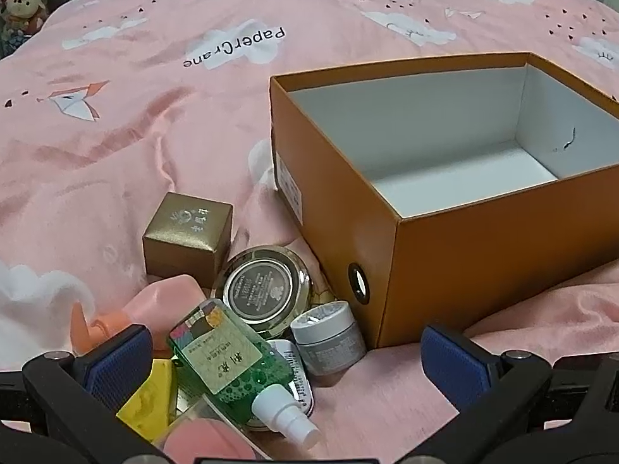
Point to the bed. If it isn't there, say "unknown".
x=95, y=150
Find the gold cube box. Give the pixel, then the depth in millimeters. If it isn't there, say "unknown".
x=188, y=234, 353 millimeters
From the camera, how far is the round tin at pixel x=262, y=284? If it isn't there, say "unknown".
approx. 328 millimeters
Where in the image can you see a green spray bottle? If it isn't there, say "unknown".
x=231, y=362
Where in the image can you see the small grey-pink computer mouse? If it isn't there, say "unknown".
unknown
